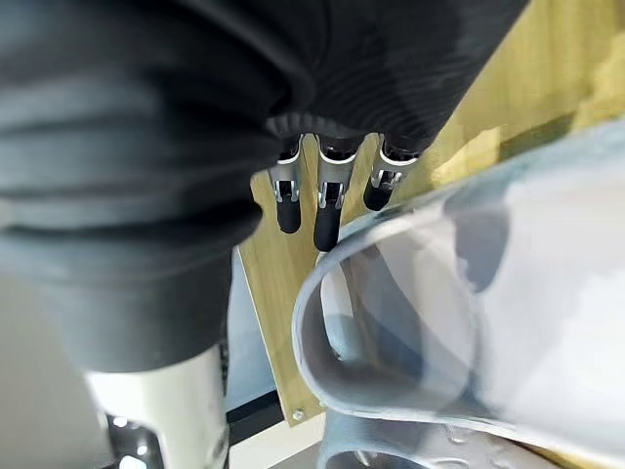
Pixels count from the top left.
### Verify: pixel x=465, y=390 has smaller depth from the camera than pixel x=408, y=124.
No

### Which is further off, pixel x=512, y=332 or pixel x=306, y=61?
Pixel x=512, y=332

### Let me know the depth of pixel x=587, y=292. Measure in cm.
9.1 cm

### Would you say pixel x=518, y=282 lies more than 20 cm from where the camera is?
No

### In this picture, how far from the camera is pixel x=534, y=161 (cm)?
8.9 cm

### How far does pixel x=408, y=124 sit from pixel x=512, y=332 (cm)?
8.6 cm

